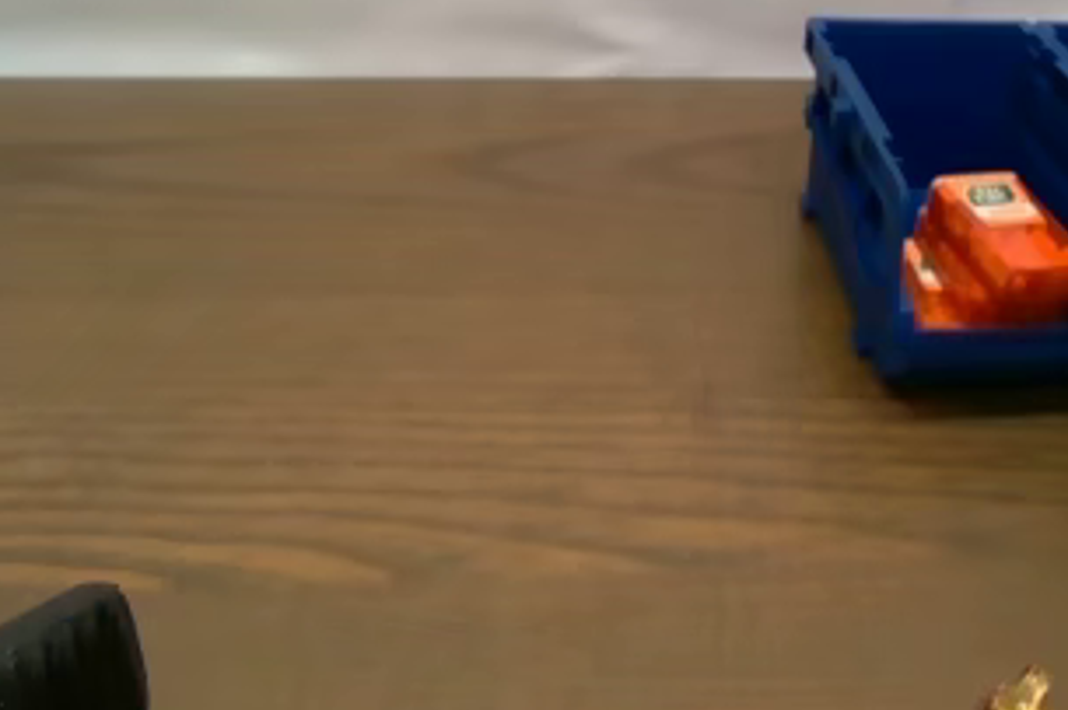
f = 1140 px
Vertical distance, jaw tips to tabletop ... 17 cm
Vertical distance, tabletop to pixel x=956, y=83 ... 6 cm
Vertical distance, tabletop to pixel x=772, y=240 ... 0 cm
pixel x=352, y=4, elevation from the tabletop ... 4 cm
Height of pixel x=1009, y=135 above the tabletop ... 4 cm
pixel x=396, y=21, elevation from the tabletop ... 3 cm
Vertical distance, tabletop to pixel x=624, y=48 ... 2 cm
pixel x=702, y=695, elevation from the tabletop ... 0 cm
